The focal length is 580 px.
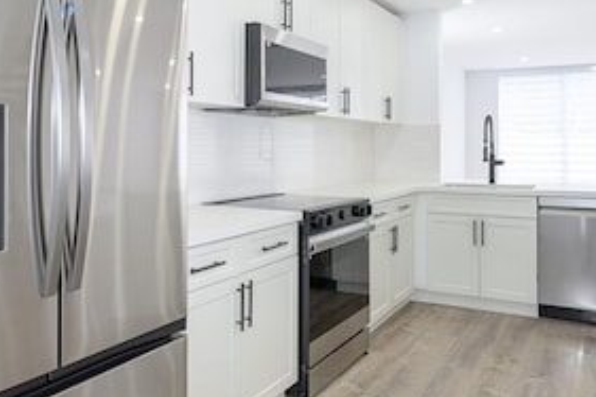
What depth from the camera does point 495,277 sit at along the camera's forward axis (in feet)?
14.5

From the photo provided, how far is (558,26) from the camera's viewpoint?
19.3ft

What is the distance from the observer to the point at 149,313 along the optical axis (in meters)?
1.67

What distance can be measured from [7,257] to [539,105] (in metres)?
8.79

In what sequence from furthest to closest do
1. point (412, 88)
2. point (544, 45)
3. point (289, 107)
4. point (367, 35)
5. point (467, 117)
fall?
point (467, 117) > point (544, 45) > point (412, 88) > point (367, 35) > point (289, 107)

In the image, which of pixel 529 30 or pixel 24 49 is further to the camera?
pixel 529 30

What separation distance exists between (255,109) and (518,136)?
6.89m

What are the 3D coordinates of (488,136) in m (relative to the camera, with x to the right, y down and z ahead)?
(1.55, -0.52, 4.74)

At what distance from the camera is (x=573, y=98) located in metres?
8.53

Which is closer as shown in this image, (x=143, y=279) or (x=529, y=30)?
(x=143, y=279)

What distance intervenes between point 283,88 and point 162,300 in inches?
64.7

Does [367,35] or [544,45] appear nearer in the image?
[367,35]

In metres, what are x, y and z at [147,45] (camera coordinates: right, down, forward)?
(-0.42, -0.43, 1.58)

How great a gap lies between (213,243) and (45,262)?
887 millimetres

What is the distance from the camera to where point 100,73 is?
1.44 meters

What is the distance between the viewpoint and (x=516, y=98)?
8.95 m

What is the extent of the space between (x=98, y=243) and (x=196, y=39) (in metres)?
1.31

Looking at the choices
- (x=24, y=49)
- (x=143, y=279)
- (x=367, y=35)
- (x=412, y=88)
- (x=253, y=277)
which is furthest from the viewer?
(x=412, y=88)

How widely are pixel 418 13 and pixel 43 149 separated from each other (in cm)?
453

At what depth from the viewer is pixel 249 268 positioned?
2459 millimetres

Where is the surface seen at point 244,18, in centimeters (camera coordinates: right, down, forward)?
(-27, -93, 288)

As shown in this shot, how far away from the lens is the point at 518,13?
208 inches

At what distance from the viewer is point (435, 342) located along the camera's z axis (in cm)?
381
